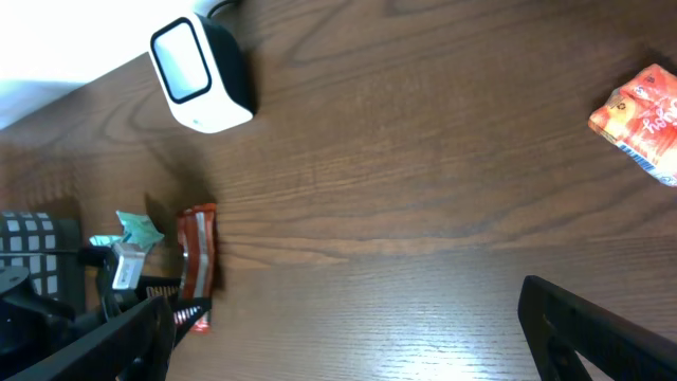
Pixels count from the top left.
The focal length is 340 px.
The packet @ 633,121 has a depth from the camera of 24.2cm.
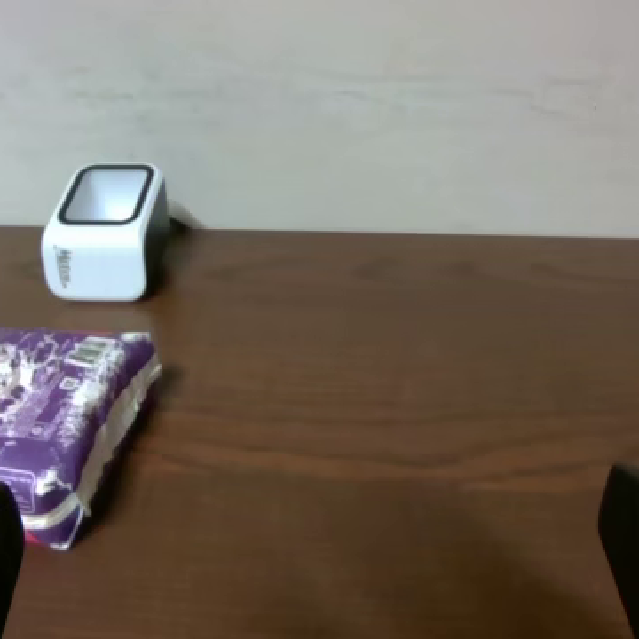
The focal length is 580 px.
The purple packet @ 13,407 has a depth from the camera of 28.4cm.
